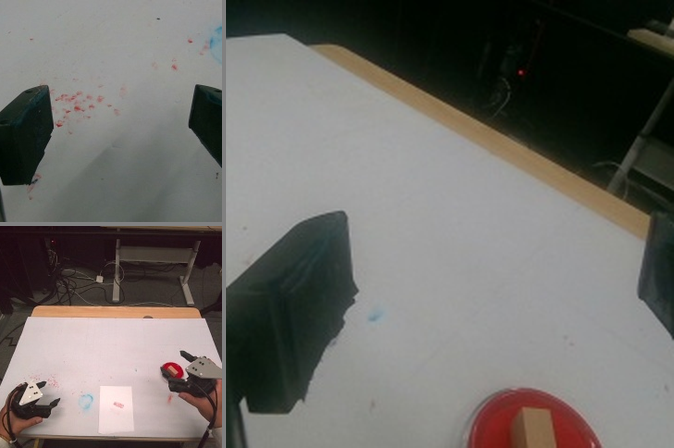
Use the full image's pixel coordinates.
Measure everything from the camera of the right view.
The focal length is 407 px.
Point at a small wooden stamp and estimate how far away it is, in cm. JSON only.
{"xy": [535, 429], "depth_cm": 19.3}
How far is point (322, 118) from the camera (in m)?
0.448
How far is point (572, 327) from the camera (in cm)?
30.2
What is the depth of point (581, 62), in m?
1.599
